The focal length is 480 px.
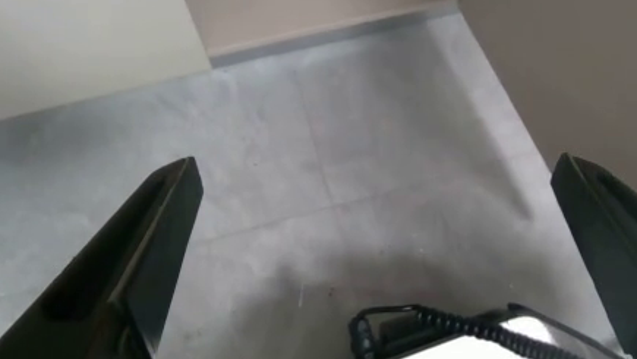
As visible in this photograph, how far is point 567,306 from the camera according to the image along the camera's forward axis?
76.2cm

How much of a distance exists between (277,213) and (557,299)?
0.49 m

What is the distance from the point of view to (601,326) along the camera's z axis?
75.9 cm

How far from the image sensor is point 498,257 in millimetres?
761

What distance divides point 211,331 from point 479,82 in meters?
0.61

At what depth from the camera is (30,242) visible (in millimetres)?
721

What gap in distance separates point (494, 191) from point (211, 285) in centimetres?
48.6

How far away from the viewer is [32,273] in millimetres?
717

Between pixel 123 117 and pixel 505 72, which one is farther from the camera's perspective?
pixel 123 117

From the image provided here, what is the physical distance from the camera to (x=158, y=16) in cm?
51.6

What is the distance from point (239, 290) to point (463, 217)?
0.38m

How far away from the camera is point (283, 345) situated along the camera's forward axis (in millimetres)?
728

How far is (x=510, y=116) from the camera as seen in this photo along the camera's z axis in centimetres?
79.9

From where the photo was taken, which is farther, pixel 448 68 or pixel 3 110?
pixel 448 68

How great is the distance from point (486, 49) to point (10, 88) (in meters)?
0.61

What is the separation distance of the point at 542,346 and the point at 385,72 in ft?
1.60

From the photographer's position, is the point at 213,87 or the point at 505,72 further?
the point at 213,87

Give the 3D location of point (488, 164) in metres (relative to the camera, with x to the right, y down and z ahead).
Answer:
(0.287, -0.024, 0.784)

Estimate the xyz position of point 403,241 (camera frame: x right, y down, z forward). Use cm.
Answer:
(13.8, 10.1, 75.8)

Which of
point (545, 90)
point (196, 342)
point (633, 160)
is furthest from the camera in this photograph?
point (196, 342)

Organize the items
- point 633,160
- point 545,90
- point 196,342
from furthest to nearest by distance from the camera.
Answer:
point 196,342, point 545,90, point 633,160

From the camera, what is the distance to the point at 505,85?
64.6cm

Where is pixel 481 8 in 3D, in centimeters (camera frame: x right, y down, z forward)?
(22.5, -23.8, 64.7)
